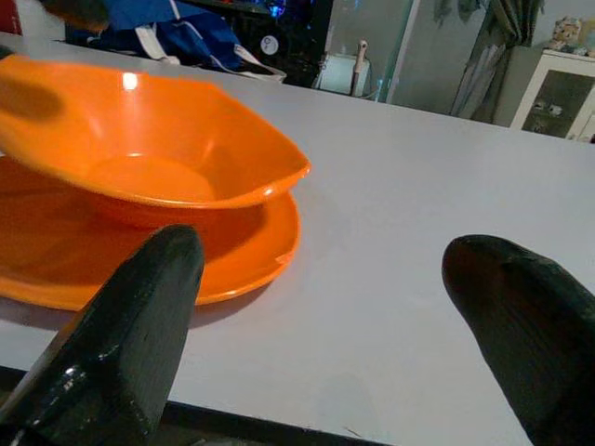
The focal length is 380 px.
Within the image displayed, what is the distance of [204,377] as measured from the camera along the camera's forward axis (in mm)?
157

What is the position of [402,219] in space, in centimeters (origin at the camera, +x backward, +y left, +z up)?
(-31.5, -8.7, -0.1)

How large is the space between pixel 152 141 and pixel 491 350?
280mm

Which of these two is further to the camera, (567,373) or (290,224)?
(290,224)

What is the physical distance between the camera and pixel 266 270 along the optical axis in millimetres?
200

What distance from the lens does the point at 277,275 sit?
0.20m

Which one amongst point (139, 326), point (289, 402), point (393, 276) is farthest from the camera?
point (393, 276)

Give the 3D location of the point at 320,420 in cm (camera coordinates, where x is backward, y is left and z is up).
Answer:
(-15.0, -0.9, -8.1)

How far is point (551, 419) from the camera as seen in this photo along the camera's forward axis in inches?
2.64

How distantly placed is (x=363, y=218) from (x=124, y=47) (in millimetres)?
763

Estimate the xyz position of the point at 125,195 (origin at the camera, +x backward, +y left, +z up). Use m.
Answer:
(-0.165, 0.076, 0.010)

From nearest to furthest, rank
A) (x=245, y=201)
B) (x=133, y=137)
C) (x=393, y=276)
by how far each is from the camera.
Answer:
(x=245, y=201), (x=393, y=276), (x=133, y=137)

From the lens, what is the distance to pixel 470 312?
9.2 centimetres

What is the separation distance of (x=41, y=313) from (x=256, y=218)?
0.13 metres

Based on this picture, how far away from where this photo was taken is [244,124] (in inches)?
11.67

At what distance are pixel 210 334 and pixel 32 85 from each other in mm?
205

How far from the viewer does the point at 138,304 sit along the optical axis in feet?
0.21

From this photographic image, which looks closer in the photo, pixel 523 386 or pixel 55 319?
pixel 523 386

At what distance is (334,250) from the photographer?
255 mm

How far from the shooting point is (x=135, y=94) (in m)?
0.29

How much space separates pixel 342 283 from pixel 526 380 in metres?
0.15

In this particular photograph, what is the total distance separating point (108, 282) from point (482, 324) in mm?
81

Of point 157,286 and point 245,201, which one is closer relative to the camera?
point 157,286
